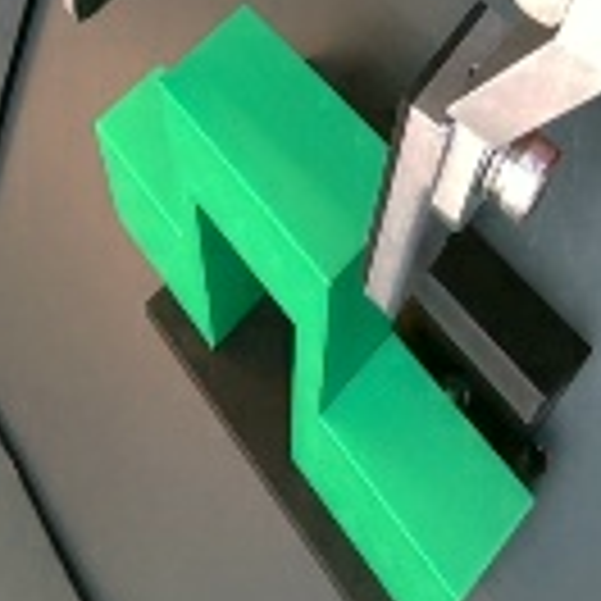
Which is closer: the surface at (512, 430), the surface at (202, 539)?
surface at (512, 430)
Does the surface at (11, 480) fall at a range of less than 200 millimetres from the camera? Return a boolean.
False
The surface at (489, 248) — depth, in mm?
230
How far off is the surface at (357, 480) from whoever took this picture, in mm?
202
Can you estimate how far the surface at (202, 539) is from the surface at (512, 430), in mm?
146
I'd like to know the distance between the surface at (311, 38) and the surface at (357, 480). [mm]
123
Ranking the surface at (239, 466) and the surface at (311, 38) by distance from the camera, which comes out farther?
surface at (239, 466)
